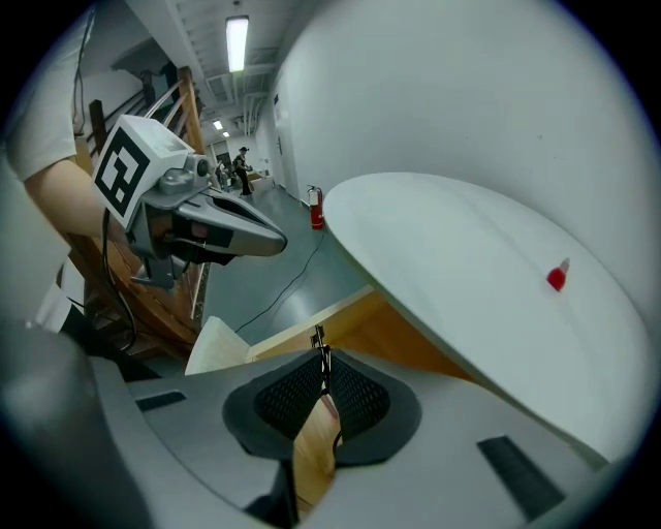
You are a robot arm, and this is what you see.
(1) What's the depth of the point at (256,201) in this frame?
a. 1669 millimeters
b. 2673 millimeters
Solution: b. 2673 millimeters
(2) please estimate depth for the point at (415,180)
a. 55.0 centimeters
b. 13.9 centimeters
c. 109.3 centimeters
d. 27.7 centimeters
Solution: d. 27.7 centimeters
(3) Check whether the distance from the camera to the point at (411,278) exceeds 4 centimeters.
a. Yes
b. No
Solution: a. Yes
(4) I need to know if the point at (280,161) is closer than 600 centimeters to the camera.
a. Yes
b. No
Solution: a. Yes
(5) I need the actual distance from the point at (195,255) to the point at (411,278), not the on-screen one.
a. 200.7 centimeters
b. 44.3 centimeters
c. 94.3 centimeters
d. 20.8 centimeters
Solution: d. 20.8 centimeters
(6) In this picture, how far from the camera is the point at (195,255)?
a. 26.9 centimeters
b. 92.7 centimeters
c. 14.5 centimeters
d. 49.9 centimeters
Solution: c. 14.5 centimeters
